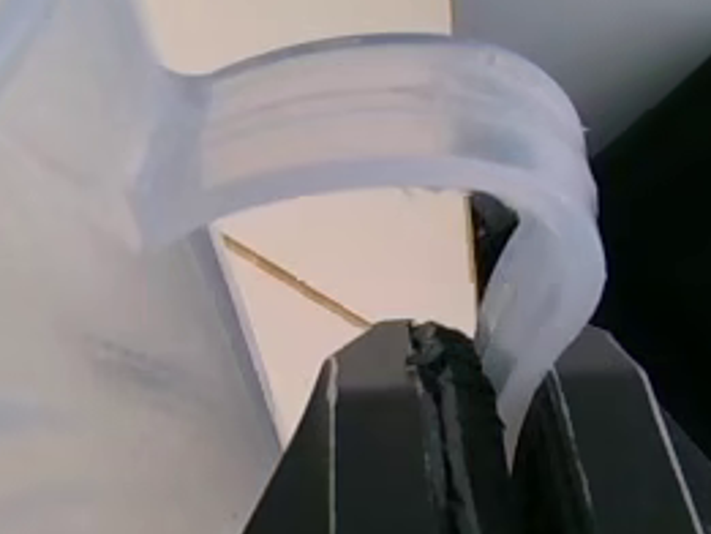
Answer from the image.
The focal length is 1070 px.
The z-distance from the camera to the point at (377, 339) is 3.0 inches.
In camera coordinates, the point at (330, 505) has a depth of 2.5 inches.
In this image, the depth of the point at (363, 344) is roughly 3.0 inches.
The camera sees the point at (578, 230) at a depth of 3.0 inches.
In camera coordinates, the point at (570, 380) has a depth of 2.9 inches.
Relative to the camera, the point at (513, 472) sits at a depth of 2.8 inches.
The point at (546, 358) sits 2.9 inches from the camera.
